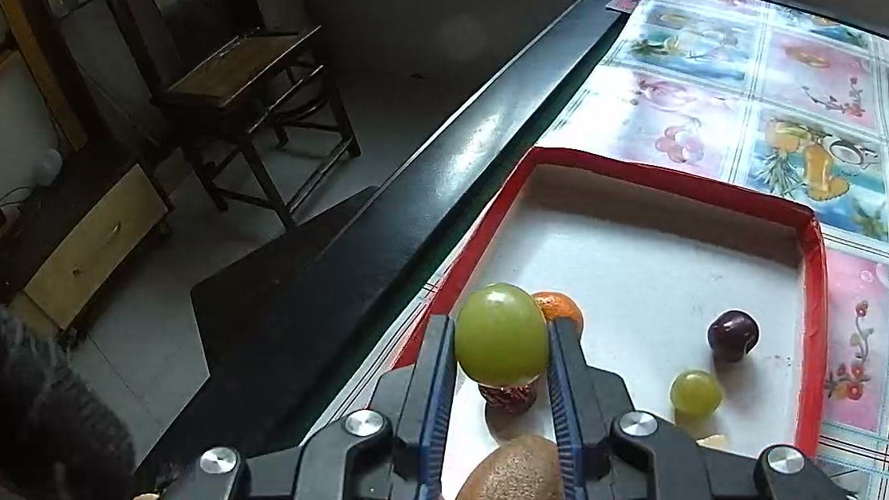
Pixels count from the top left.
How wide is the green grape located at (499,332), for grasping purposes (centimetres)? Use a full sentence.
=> Edge to edge, the green grape located at (499,332) spans 2.2 centimetres.
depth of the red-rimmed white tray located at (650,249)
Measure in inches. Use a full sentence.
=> From the lens, the red-rimmed white tray located at (650,249) is about 11.7 inches away.
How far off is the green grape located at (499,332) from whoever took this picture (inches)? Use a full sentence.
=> The z-distance from the camera to the green grape located at (499,332) is 4.3 inches.
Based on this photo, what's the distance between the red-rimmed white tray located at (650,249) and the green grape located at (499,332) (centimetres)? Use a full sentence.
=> Measured in 3D, the distance from the red-rimmed white tray located at (650,249) to the green grape located at (499,332) is 20.9 centimetres.
